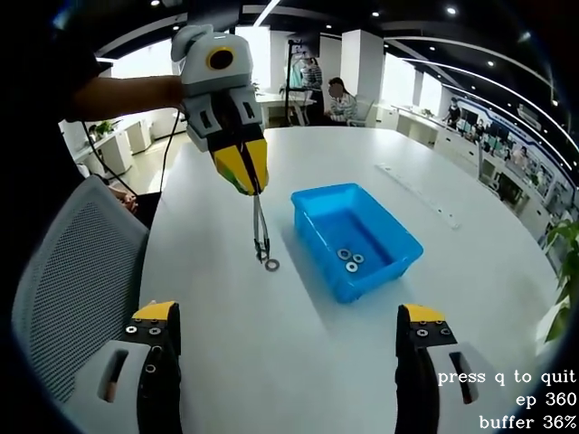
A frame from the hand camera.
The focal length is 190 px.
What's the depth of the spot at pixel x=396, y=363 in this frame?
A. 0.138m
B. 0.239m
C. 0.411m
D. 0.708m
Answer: A. 0.138m
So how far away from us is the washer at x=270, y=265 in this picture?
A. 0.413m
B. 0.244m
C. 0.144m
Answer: B. 0.244m
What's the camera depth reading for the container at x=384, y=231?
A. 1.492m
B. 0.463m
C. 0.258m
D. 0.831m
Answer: C. 0.258m
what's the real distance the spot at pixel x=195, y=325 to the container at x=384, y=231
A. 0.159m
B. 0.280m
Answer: B. 0.280m
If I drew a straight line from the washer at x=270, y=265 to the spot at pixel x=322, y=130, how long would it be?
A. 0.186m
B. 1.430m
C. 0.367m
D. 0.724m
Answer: D. 0.724m
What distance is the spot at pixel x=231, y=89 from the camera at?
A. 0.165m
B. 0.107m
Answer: A. 0.165m
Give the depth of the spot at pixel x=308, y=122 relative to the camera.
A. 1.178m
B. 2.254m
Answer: B. 2.254m
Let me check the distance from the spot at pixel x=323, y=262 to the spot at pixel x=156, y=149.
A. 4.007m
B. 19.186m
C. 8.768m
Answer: A. 4.007m
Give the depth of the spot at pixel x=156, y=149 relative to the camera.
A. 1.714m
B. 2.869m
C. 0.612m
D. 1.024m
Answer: B. 2.869m
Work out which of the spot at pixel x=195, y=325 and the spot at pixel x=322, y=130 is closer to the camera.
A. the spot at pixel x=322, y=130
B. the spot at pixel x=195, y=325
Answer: B. the spot at pixel x=195, y=325
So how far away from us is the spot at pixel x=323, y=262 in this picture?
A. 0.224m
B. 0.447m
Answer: A. 0.224m
